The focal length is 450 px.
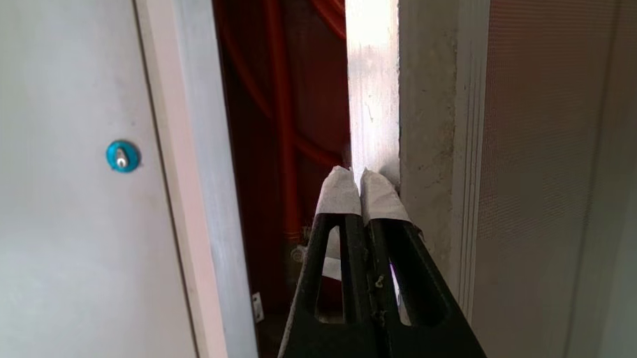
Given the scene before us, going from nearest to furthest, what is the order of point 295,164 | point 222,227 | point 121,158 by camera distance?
point 222,227 → point 295,164 → point 121,158

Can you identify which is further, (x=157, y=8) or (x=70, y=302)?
(x=70, y=302)

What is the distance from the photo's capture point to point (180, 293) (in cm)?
77.1

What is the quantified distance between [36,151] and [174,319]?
0.35 meters

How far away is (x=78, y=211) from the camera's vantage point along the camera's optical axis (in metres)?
0.73

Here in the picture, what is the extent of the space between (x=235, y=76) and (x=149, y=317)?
1.526 feet

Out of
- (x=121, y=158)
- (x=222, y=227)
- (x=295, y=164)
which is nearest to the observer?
(x=222, y=227)

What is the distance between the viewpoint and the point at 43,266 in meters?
0.75

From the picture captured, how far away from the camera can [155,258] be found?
0.75m

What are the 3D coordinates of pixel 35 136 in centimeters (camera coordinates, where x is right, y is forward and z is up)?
(-43.2, 69.2, 6.5)

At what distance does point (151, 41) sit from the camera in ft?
2.14

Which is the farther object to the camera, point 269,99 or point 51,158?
point 51,158

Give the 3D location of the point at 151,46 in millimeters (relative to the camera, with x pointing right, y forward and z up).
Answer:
(-239, 655, 189)

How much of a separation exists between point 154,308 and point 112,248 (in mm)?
126

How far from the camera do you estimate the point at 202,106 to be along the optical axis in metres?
0.45

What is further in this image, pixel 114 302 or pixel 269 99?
pixel 114 302

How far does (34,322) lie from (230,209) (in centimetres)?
54.8

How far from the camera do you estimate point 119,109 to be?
0.68 metres

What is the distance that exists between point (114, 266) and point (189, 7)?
502mm

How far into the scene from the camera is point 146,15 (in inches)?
25.31

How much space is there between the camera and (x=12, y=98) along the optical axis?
0.68m

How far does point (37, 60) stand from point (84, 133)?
11.9cm

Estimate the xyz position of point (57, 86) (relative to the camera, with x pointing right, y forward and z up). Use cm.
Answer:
(-38.5, 67.2, 13.6)
